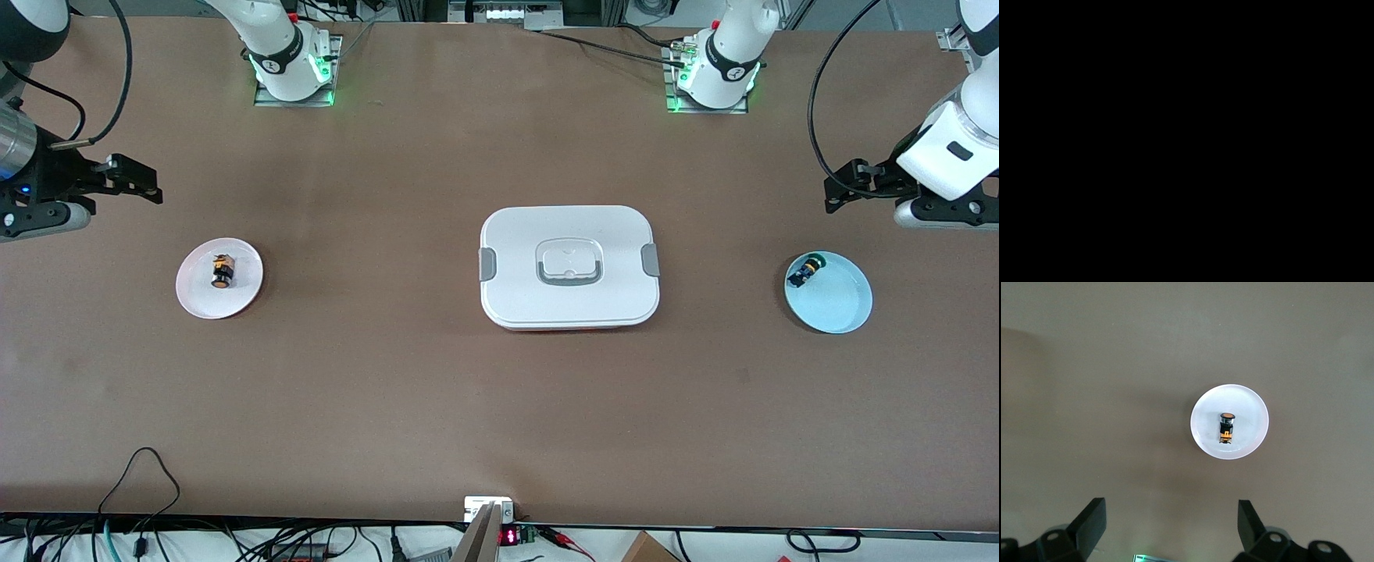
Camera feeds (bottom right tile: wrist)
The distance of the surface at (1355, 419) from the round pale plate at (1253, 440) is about 9.8 in.
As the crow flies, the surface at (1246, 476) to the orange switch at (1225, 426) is 6.5 in.
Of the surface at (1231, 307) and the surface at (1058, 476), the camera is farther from the surface at (1058, 476).
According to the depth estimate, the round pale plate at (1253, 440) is 21.8 in from the camera.
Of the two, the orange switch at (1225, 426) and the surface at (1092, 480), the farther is the surface at (1092, 480).
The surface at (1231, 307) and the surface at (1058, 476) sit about 24.2 in from each other.
